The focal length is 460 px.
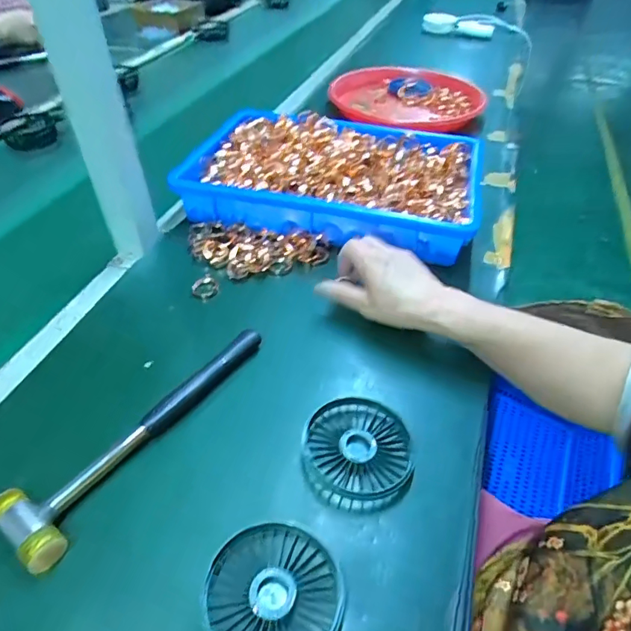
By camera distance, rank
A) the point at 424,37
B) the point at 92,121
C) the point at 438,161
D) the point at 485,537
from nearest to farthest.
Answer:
1. the point at 92,121
2. the point at 485,537
3. the point at 438,161
4. the point at 424,37

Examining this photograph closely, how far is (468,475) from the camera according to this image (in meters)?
0.36

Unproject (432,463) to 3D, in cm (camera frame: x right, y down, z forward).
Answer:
(9.2, 11.7, 36.5)

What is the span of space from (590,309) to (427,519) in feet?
2.64

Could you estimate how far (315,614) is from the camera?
293mm

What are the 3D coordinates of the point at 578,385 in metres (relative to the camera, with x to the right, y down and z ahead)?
(0.222, 0.059, 0.391)

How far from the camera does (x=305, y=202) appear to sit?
1.695 feet

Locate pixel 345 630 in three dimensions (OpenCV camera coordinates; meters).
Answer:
(0.019, 0.196, 0.288)

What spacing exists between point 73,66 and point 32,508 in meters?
0.37

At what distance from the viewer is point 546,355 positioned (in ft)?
1.30

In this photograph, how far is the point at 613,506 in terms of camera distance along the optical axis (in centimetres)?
25.9

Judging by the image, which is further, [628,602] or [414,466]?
[414,466]

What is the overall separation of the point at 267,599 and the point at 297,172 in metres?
0.49

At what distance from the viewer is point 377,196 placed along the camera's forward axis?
611mm

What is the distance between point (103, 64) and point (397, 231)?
326mm

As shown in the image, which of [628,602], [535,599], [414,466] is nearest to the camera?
[628,602]

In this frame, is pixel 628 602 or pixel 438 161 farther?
pixel 438 161

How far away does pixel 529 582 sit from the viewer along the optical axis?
257mm

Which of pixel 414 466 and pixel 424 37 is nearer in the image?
pixel 414 466

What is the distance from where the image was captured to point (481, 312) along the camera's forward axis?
412mm

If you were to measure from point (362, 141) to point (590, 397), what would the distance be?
437 mm

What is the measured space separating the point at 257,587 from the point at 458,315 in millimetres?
264

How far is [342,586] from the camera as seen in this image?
30.1 centimetres
